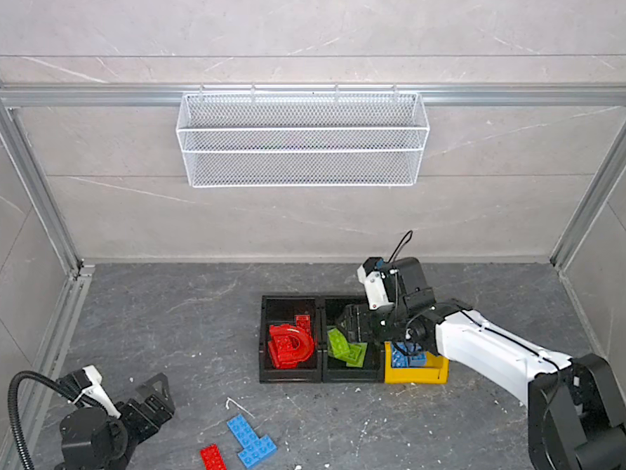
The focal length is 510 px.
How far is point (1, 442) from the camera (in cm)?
99.2
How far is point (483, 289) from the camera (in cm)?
118.8
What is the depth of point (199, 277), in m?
1.209
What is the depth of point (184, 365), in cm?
104.6
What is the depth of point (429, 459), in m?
0.922
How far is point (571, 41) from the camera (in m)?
0.878
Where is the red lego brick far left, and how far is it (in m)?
(215, 466), 0.894 m
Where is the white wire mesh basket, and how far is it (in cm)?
(361, 144), 90.3 cm
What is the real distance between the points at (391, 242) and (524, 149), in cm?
34.4
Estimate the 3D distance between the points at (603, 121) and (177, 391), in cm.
98.6
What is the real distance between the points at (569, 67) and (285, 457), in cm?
86.5
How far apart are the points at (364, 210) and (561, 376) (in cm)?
68.8
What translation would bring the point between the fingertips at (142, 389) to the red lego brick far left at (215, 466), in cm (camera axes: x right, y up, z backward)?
11.4, -14.2, -4.7
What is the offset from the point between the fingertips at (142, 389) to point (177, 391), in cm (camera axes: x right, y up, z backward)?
2.0, -3.1, -16.4
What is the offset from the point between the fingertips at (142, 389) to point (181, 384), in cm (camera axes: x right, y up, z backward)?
2.6, -1.9, -17.3
